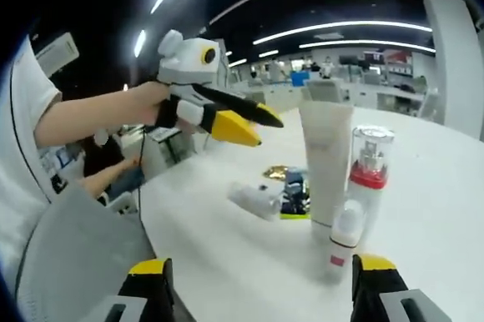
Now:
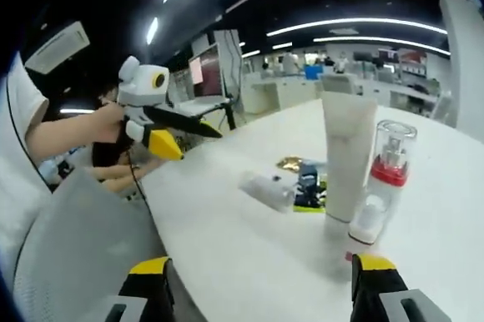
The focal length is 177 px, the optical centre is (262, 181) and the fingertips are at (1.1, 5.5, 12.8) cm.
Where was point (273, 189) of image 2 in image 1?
[259, 198]
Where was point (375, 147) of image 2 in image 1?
[353, 152]
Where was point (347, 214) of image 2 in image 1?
[329, 219]
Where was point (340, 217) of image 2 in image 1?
[325, 222]
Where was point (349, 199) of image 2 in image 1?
[331, 205]
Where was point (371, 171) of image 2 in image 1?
[350, 176]
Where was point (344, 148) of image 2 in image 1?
[323, 156]
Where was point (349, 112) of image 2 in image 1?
[326, 119]
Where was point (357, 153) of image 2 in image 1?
[336, 159]
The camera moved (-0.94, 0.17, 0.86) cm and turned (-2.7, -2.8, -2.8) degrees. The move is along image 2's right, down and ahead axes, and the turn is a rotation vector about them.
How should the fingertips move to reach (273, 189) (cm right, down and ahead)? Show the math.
Same point in image 1: (259, 198)
Lens distortion: small
Corrected for the turn = (259, 198) rotated by (2.7, 2.8, 2.8) degrees = (267, 190)
Parallax in x = 267 - 273 = -6 px, too small to triangulate
Estimated depth ≈ 30.8 cm
Right of the camera = (x - centre x) · depth / focal length = (273 - 262) · 30.8 / 177 = 1.9 cm
Down from the camera = (y - centre y) · depth / focal length = (189 - 181) · 30.8 / 177 = 1.4 cm
Offset = (right, down, depth) - fingertips = (1.9, 1.4, 30.8) - (1.1, 5.5, 12.8) = (0.8, -4.1, 18.0) cm
If I closed now, would that point be between the fingertips? no
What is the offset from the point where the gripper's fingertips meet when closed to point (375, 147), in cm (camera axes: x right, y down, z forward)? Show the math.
Same point in image 1: (353, 152)
Lens distortion: too large to triangulate
Estimated depth ≈ 13.7 cm
Right of the camera ≈ 10.5 cm
Down from the camera ≈ -3.2 cm
Offset = (right, down, depth) - fingertips = (10.5, -3.2, 13.7) - (1.1, 5.5, 12.8) = (9.4, -8.7, 0.9) cm
If I closed now, would that point be between the fingertips? no
